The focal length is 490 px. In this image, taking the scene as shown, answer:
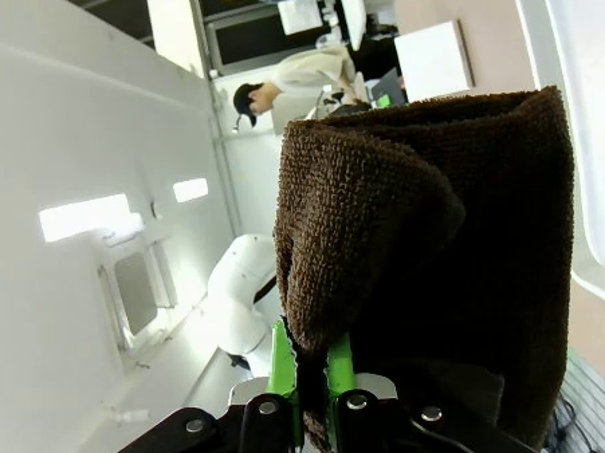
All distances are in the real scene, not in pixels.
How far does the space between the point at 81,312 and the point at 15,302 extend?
568 millimetres

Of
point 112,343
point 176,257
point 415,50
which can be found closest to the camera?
point 415,50

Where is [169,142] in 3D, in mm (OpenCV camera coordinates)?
(-1258, -788, 4482)

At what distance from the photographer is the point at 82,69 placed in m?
3.038

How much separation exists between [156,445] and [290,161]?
7.4 centimetres

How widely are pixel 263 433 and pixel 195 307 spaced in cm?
433.5

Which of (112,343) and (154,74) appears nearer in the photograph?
(112,343)

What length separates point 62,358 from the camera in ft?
7.437

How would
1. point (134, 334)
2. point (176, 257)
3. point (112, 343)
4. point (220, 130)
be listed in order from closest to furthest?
point (112, 343)
point (134, 334)
point (176, 257)
point (220, 130)

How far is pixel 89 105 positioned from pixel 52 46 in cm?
51.6

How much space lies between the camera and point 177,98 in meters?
4.965

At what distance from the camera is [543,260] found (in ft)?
0.430

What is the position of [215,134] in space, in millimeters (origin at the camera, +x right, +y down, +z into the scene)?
(-1044, -1096, 5736)

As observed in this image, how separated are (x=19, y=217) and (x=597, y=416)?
8.030ft

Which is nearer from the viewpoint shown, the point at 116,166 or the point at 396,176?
the point at 396,176

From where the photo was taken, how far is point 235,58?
18.447ft

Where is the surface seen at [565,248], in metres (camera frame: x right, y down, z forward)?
(0.078, 0.007, 0.131)

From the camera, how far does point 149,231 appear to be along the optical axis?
369.0 centimetres

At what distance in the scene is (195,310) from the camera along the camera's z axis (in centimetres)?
425.6

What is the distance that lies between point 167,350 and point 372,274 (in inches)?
143.33

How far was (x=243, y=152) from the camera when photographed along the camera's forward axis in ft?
18.893

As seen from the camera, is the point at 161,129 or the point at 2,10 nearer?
the point at 2,10

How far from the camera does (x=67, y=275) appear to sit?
2.506 m
